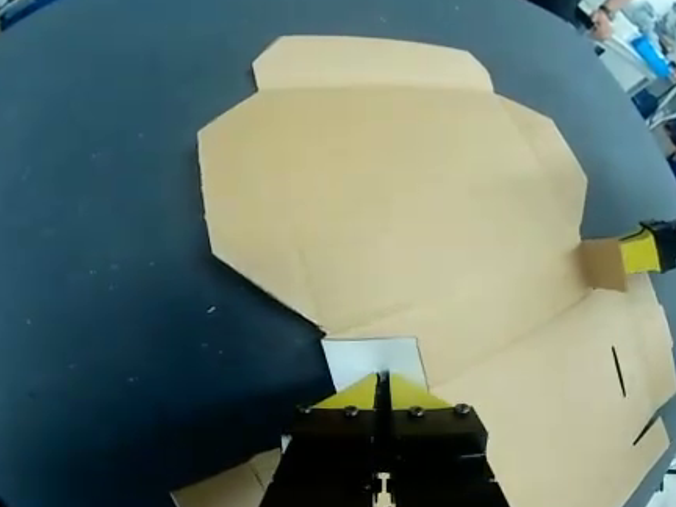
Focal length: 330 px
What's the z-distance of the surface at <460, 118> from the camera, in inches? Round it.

Depth: 8 inches.

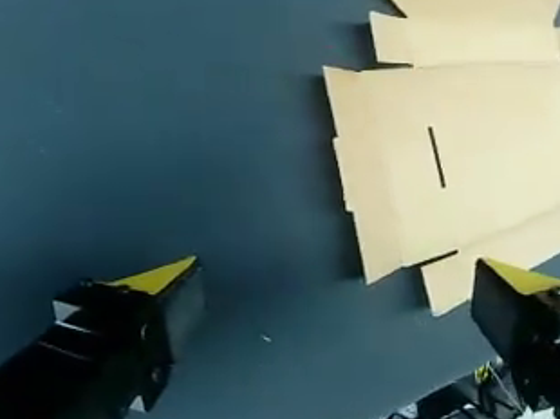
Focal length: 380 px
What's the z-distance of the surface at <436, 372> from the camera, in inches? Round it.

Depth: 10 inches.

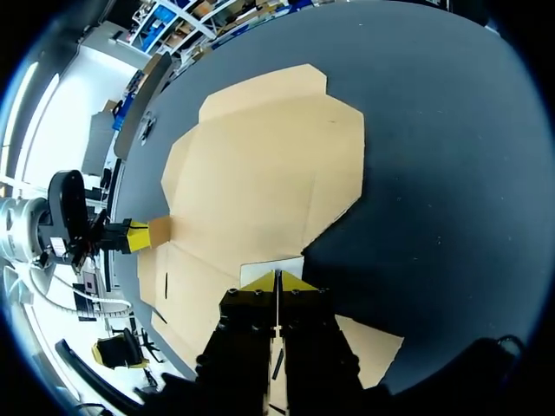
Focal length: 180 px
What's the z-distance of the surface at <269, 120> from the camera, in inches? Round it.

Depth: 6 inches.

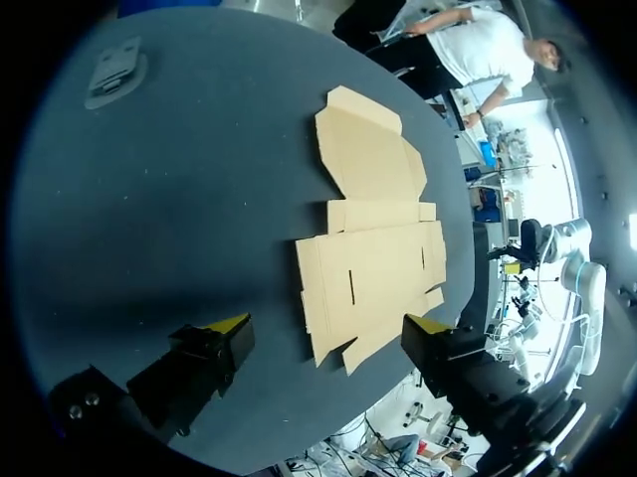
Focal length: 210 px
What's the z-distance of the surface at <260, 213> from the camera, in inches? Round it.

Depth: 7 inches.

